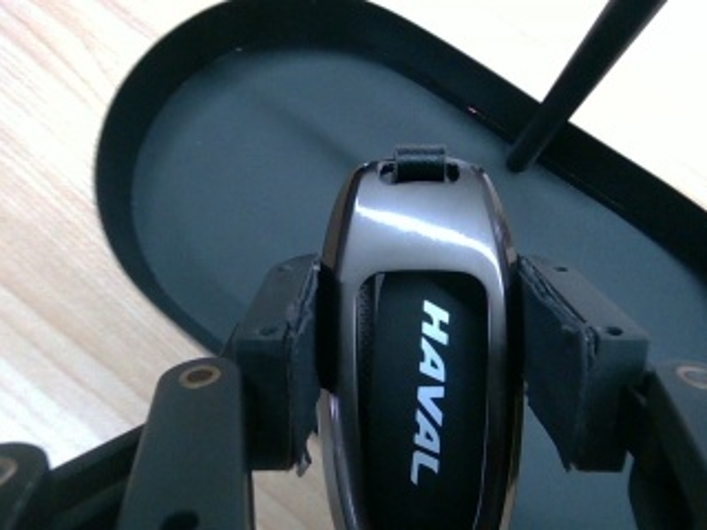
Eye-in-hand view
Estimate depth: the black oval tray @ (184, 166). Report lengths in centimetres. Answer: 22.2 cm
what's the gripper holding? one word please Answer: key
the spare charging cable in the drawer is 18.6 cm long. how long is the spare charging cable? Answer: 18.6 cm
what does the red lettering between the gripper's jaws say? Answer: the lettering is white, not red, and it says haval.
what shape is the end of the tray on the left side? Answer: rounded, like an oval
